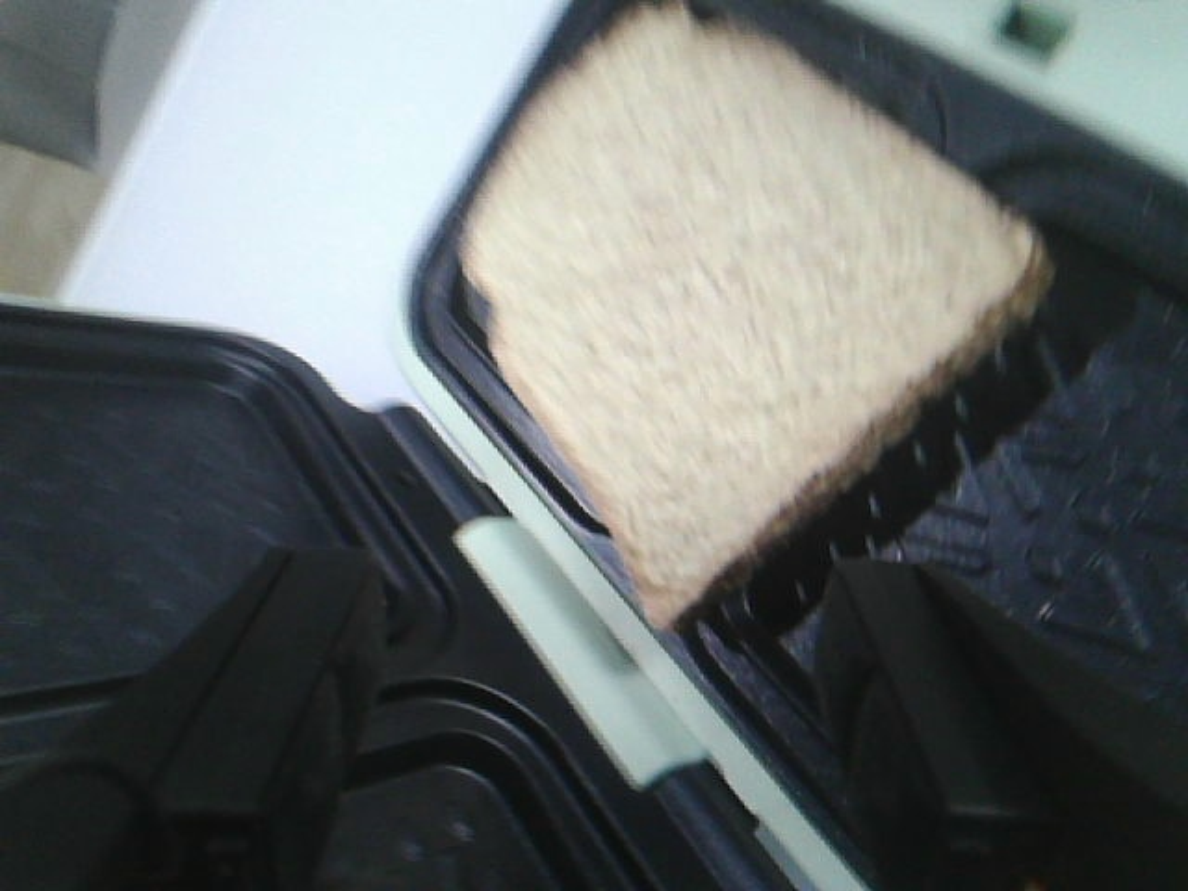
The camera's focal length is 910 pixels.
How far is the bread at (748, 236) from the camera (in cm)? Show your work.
Real size: about 10.2 cm
Opposite edges: (545, 429), (877, 115)
Apparent size = sqrt((877 - 545)^2 + (429 - 115)^2) = 457 px
Depth = focal length * real size / apparent size = 910 * 10.2 / 457 = 20.3 cm
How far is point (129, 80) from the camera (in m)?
1.192
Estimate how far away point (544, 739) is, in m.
0.189
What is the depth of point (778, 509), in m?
0.183
